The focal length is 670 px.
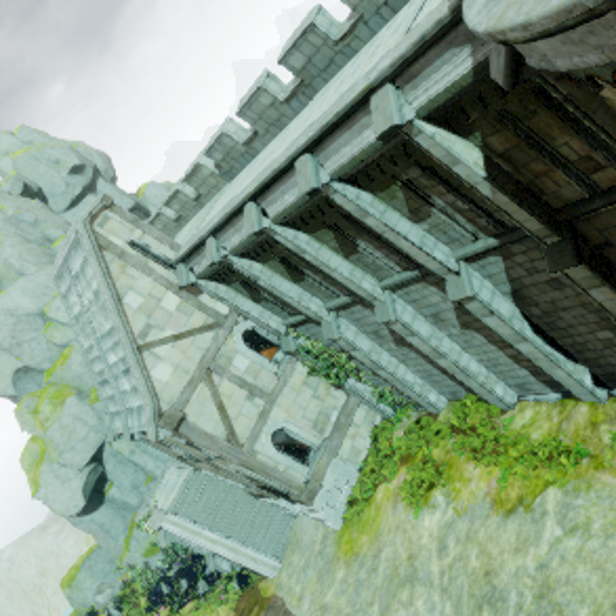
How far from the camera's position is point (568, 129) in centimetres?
1041

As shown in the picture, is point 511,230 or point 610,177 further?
point 511,230

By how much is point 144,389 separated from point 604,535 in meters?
15.2

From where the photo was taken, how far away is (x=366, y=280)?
19.0 m

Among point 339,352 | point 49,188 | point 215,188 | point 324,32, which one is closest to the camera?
point 324,32

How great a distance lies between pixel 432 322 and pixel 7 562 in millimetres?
84308

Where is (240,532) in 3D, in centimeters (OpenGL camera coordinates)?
(-242, -894, -3095)

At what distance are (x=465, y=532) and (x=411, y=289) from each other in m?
6.79

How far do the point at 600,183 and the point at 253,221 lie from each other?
941 cm

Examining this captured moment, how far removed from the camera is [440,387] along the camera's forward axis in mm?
23196

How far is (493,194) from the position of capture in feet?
40.6

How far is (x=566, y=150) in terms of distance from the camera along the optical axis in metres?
10.9

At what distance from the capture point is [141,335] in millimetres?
24833

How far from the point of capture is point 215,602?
106ft

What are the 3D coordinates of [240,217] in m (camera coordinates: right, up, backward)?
(-1.79, 2.64, -19.42)

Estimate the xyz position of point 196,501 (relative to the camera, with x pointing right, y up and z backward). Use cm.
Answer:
(-443, -797, -3248)

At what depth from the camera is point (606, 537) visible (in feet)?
49.1

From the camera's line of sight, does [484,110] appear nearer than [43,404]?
Yes

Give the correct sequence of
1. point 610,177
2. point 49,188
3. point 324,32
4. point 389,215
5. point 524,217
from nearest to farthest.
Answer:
point 610,177
point 524,217
point 389,215
point 324,32
point 49,188

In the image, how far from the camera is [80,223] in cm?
2433

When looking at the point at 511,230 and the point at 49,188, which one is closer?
the point at 511,230

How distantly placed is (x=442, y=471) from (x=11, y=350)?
26535 millimetres

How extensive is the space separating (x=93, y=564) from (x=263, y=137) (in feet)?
104
